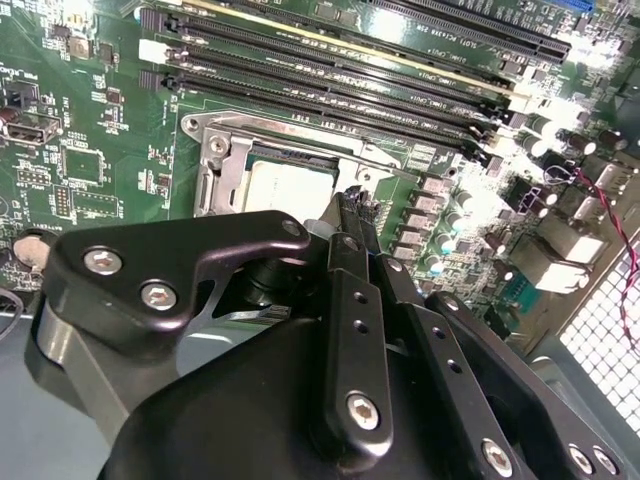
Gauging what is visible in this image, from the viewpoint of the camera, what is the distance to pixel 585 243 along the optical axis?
19.7 cm

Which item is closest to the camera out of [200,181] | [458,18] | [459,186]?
[458,18]

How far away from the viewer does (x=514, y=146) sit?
7.68 inches

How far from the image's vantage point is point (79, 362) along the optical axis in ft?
0.23

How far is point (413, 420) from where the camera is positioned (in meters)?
0.07

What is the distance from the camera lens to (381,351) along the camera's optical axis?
80 mm

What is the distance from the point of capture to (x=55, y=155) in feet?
0.57

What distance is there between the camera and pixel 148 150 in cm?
17.7

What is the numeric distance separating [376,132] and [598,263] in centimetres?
13.5

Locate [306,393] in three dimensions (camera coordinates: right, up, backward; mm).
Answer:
(-2, -29, -73)

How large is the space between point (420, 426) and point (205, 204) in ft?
0.47

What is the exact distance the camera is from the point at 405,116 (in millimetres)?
178

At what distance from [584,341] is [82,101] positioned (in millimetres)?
266

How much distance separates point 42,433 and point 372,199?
180mm

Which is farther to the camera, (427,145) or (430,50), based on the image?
(427,145)

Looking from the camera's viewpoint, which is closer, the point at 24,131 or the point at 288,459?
the point at 288,459

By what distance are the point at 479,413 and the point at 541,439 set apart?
0.077 feet

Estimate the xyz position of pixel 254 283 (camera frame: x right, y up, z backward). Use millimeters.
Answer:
(-17, -13, -108)

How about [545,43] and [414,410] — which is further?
[545,43]

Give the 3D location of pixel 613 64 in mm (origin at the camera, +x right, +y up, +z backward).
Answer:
(134, 79, -178)

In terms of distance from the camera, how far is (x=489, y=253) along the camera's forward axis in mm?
229

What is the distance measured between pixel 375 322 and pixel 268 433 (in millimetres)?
35

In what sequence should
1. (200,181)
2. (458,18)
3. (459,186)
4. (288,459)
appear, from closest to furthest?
(288,459)
(458,18)
(200,181)
(459,186)
